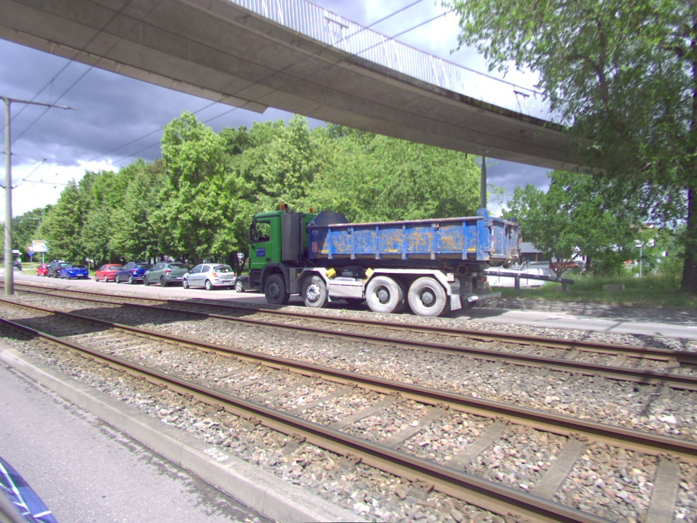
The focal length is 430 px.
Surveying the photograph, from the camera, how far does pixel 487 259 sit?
10.9m

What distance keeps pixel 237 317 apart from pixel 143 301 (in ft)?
27.3

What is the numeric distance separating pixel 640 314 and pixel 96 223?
49.3 metres

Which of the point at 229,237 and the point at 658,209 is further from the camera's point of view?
the point at 229,237

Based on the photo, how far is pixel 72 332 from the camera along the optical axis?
9.91m

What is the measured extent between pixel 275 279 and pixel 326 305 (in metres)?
2.49

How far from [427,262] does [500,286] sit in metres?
1.98

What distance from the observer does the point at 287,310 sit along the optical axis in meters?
11.8

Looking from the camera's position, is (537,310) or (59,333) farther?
(537,310)

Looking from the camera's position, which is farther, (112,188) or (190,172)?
(112,188)

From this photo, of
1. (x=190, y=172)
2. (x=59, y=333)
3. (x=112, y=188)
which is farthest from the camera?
(x=112, y=188)

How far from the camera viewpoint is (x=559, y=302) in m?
14.2

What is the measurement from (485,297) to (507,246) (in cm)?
163

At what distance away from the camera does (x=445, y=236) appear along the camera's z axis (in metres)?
10.8

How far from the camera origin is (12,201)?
22971 mm

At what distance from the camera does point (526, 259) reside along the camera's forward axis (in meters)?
10.9

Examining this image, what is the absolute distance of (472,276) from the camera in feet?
34.4

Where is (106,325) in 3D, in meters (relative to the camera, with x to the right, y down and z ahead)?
(-5.99, 1.54, 10.80)

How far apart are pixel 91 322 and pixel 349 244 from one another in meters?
7.07

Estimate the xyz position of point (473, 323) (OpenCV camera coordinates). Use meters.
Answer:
(2.56, 1.23, 8.90)

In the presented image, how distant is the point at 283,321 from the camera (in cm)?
1106

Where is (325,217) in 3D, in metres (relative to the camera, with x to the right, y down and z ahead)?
(-0.82, -1.50, 15.35)

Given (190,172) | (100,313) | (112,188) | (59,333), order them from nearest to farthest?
(59,333), (100,313), (190,172), (112,188)
